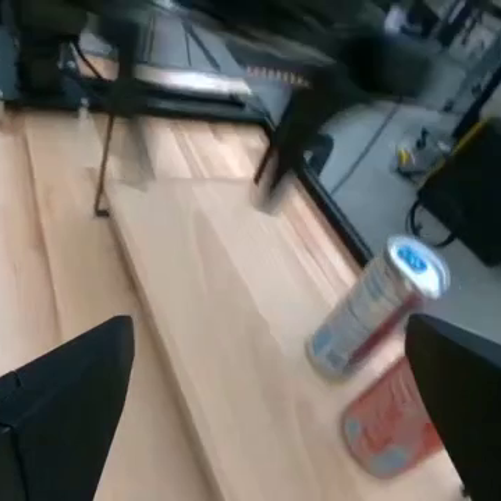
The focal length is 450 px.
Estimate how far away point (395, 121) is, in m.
3.491
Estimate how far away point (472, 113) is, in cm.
316.4
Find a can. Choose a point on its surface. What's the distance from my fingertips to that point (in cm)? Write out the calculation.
Where the fingertips would meet: pixel (277, 330), depth ≈ 10.9 cm
Can: pixel (405, 277), depth ≈ 31.7 cm
Forward = object depth - fingertip depth = 31.7 - 10.9 = 20.8 cm
Right of the fingertips ≈ 11.1 cm
Down from the fingertips ≈ -0.2 cm
Total distance = √(forward² + right² + down²) = √(20.8² + 11.1² + (-0.2)²) = 23.6 cm
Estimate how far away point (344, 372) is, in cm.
39.0
